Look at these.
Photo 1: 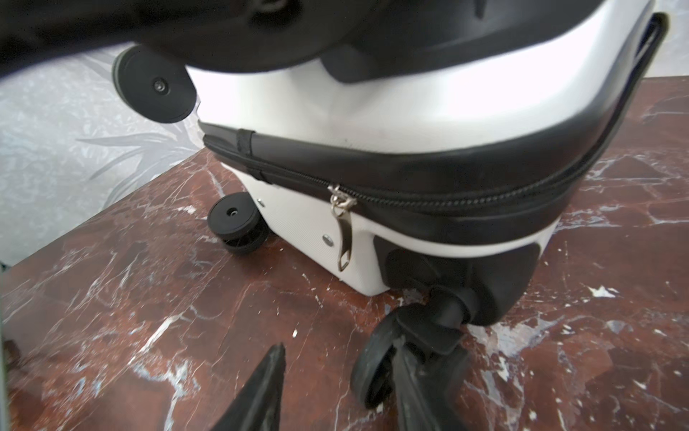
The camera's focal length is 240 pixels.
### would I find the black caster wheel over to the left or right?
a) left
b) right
a) left

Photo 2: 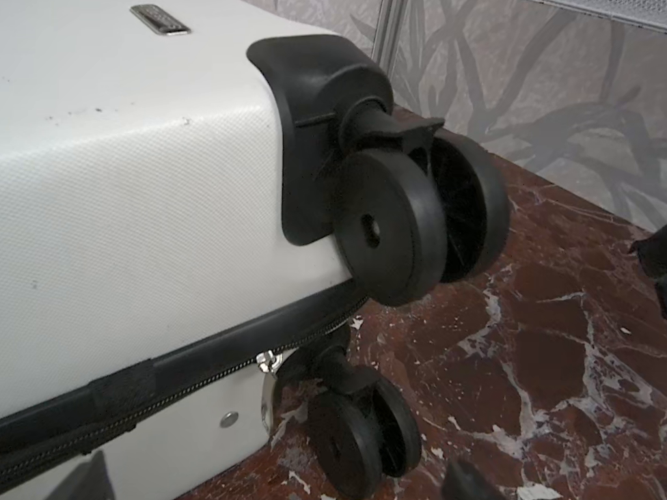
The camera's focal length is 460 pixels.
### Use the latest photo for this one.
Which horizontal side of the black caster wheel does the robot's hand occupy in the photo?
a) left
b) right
a) left

